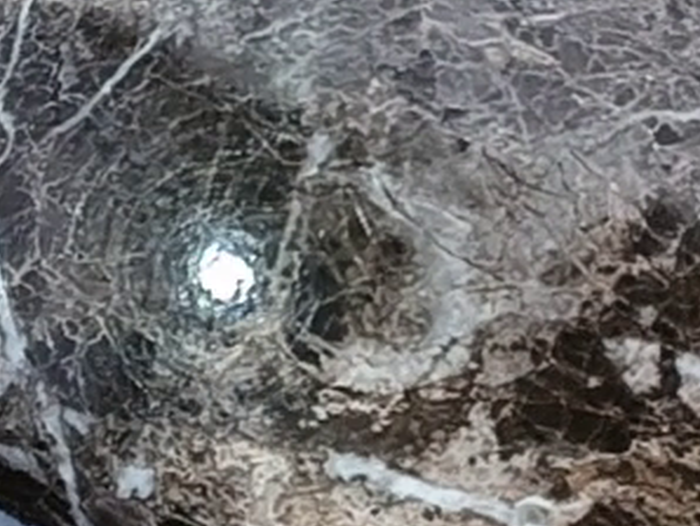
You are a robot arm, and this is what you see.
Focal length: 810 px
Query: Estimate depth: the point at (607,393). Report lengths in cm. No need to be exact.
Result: That's 13 centimetres.
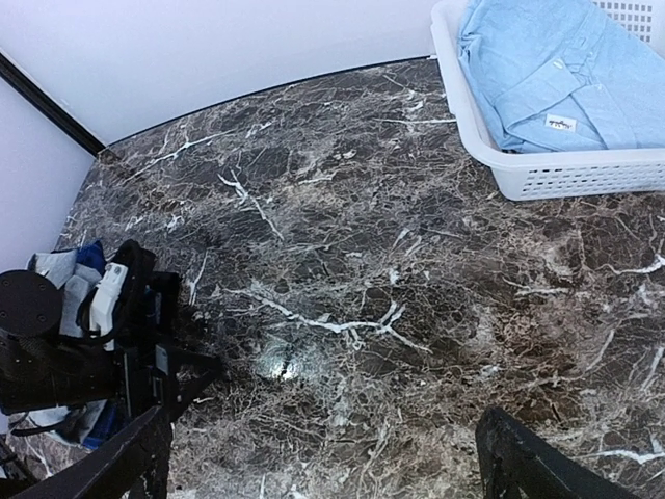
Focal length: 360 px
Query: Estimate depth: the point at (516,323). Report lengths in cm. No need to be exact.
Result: That's 26 centimetres.
